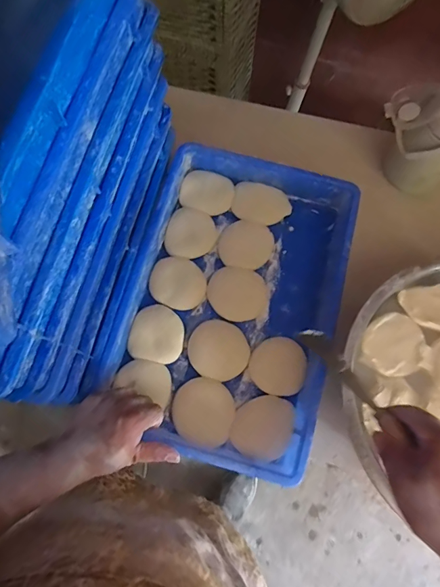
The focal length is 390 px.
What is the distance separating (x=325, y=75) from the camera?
1227mm

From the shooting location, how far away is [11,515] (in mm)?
388

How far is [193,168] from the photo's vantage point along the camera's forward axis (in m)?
0.698

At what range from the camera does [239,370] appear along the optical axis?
601mm

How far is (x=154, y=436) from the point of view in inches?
20.75

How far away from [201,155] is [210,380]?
0.376 m

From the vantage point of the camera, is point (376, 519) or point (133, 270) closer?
point (133, 270)

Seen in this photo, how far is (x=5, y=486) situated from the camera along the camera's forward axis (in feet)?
1.262

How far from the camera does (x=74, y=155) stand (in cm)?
38.0

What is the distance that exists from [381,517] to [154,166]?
1.208 metres

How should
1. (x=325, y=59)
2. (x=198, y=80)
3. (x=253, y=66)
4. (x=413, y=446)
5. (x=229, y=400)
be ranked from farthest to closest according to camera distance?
(x=253, y=66), (x=325, y=59), (x=198, y=80), (x=229, y=400), (x=413, y=446)

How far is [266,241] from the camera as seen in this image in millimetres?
664

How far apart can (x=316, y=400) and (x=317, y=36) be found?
2.985 ft

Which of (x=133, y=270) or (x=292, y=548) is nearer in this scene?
(x=133, y=270)

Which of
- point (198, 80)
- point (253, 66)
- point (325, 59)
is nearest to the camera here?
point (198, 80)

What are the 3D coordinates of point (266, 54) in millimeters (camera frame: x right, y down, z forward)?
(156, -805, 1318)

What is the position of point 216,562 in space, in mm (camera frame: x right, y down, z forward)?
(-4, 334, 488)

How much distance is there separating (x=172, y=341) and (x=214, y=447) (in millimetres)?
167

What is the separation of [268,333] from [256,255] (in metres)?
0.133

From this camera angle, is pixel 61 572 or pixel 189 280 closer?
pixel 61 572

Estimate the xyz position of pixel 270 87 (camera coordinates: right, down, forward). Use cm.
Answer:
(18.0, -73.6, 139.8)

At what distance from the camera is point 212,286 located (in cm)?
63.8

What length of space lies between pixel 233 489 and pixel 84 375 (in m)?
0.855
